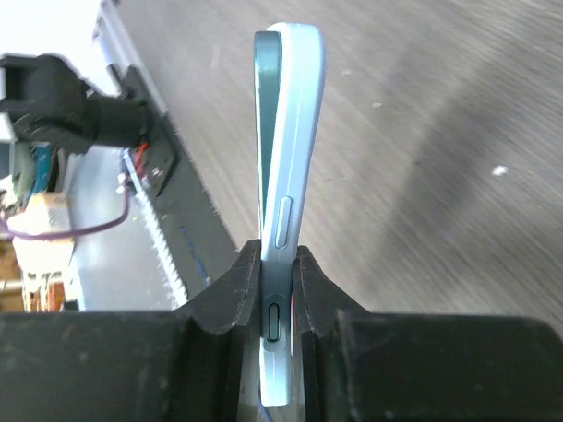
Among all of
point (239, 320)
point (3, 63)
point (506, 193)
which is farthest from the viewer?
point (3, 63)

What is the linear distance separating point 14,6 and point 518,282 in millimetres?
736

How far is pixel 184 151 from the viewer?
39.7 cm

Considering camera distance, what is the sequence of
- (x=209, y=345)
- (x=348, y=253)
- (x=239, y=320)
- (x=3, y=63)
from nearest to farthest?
(x=209, y=345), (x=239, y=320), (x=348, y=253), (x=3, y=63)

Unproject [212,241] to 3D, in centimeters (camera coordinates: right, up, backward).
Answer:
(-6.7, -3.0, -35.2)

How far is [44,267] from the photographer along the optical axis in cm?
73.6

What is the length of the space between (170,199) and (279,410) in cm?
25.3

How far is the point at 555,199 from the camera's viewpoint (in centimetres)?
15.1

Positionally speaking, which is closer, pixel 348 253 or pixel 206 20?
pixel 348 253

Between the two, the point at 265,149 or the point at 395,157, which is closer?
the point at 265,149

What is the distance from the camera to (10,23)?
564 mm

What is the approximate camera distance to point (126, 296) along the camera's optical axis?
526 mm

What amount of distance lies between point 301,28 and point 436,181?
0.125 meters

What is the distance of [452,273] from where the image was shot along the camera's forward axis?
0.184m

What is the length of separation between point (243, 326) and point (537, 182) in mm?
152

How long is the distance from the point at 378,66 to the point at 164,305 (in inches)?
13.92

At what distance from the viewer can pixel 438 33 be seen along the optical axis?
0.187m

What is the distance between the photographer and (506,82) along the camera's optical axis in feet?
0.537

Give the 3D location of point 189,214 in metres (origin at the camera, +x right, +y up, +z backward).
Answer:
(-0.097, -0.003, -0.385)

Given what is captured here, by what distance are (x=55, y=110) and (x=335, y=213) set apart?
0.989 ft

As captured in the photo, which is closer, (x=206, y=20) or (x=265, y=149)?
(x=265, y=149)

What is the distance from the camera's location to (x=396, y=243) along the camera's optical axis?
207 mm

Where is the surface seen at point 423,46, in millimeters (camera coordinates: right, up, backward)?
(77, 90, -194)
